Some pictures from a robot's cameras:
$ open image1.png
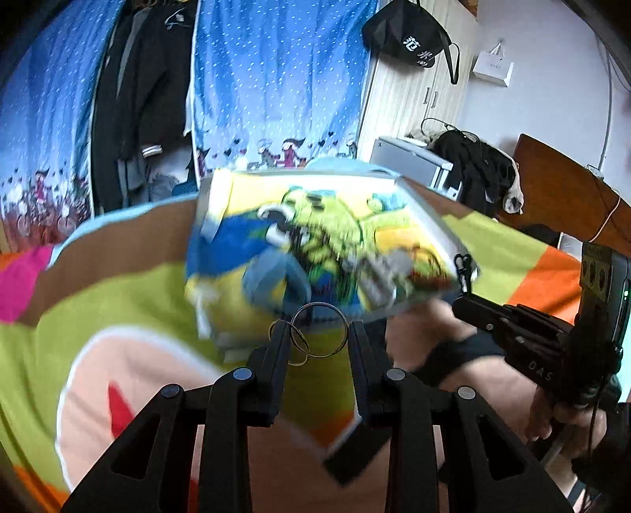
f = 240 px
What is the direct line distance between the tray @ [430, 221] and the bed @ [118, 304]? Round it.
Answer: 17 inches.
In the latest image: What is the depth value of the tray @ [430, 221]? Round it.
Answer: 14 inches.
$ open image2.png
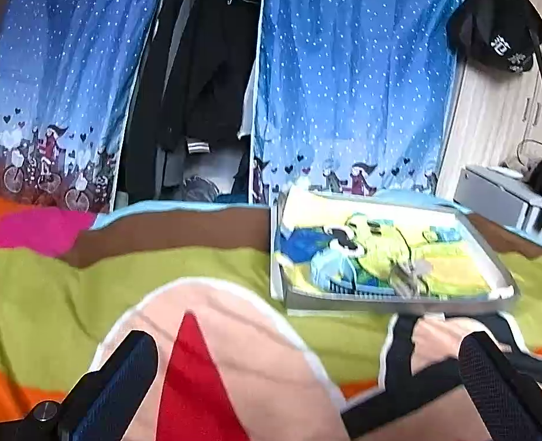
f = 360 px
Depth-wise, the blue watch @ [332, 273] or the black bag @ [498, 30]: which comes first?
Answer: The blue watch.
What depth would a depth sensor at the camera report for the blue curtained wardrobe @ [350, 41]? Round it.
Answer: 39 inches.
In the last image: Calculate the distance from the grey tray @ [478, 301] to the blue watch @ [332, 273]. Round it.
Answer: 8 inches.
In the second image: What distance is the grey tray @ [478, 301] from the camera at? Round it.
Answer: 16 inches.
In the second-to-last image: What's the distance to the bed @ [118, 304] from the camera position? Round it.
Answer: 7 inches.
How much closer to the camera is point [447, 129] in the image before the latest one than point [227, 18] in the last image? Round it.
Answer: 6 inches.
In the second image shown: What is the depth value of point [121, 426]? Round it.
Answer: 3 inches.
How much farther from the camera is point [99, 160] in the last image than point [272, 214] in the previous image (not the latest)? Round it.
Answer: 28 inches.
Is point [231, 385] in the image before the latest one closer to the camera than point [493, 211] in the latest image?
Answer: Yes.
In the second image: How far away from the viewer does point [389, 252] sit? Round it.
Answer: 21 inches.
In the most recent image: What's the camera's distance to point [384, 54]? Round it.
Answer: 40 inches.
